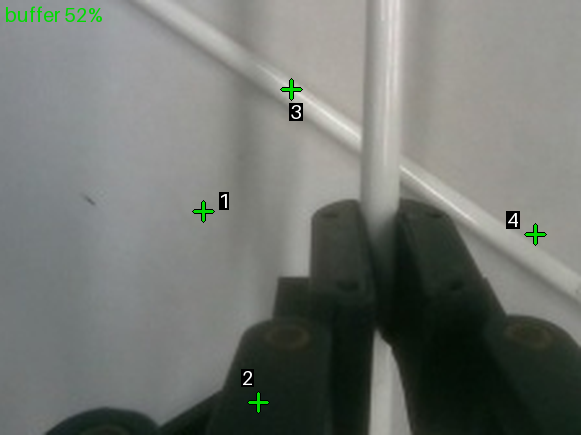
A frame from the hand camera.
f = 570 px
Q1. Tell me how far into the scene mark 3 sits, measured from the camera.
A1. 140 millimeters

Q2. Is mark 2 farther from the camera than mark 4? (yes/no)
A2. No

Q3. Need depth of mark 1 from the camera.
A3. 143 millimeters

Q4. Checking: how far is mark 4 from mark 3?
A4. 83 millimeters

